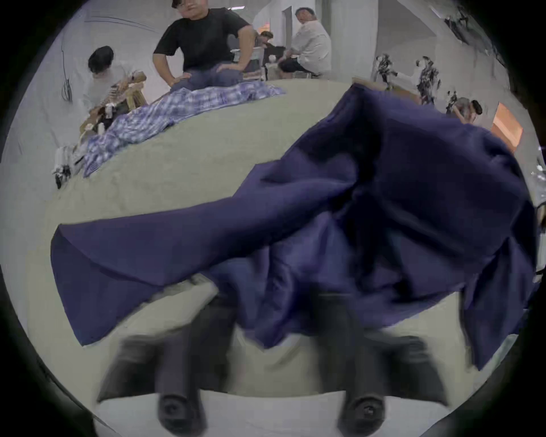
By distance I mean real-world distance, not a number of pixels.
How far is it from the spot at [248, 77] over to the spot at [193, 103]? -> 0.325 m
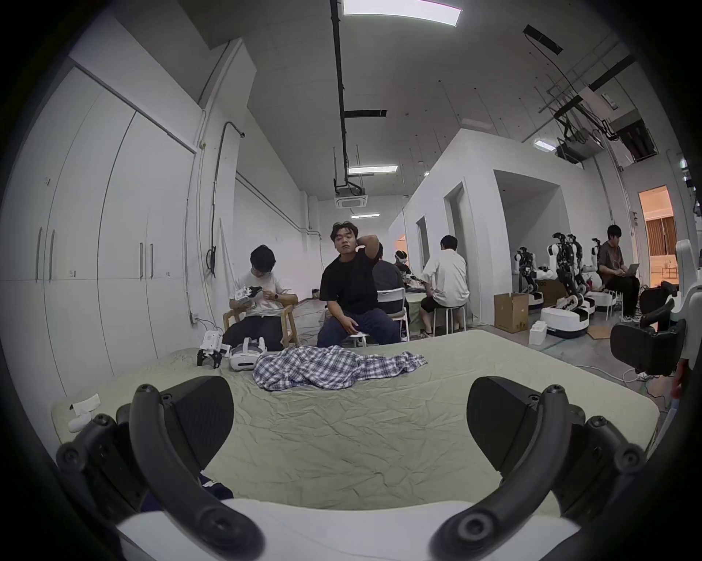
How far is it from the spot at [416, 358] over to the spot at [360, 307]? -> 0.752 m
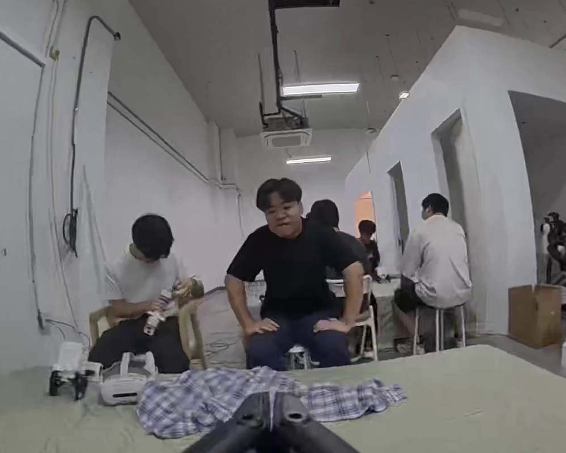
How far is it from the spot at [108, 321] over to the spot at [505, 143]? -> 3.488 m
